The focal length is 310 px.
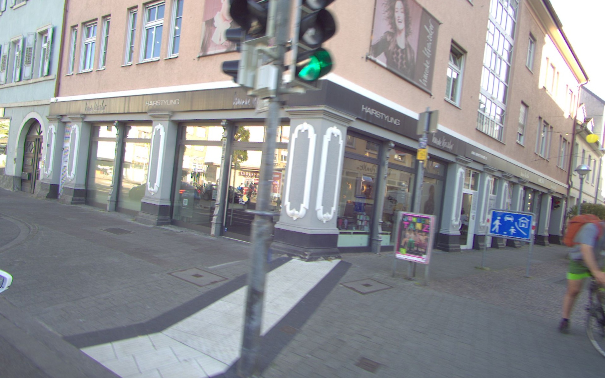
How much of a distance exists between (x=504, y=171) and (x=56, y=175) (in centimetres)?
1870

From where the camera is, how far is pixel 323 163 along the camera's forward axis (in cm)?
675

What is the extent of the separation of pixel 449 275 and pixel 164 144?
27.1ft

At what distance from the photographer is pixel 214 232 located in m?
8.20

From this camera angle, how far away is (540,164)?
17112 mm

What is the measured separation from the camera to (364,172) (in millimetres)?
11452

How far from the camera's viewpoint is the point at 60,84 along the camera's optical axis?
12.6 m

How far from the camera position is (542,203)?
1875 centimetres

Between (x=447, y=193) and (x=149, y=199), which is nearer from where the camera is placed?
(x=149, y=199)

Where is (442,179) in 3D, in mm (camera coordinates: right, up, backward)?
(4986, 610, -11161)

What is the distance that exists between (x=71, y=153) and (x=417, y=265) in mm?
12579

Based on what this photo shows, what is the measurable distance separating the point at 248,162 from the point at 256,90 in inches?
326

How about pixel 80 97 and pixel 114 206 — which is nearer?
pixel 114 206

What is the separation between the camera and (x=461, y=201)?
36.4ft

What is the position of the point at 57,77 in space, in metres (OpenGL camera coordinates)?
(-9.91, 4.64, -12.53)

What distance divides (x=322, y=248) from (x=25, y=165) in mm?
15734

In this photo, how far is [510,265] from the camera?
9313 millimetres

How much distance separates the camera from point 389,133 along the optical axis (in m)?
8.23

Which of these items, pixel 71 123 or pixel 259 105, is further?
pixel 71 123

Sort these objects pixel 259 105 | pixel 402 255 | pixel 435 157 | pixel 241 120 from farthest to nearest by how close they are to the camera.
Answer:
pixel 435 157 > pixel 241 120 > pixel 402 255 > pixel 259 105

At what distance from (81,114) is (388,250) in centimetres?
1185

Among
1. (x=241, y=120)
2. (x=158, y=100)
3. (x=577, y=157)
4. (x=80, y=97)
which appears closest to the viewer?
(x=241, y=120)

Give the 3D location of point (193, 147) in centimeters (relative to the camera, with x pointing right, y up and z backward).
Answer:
(-324, 140, -911)
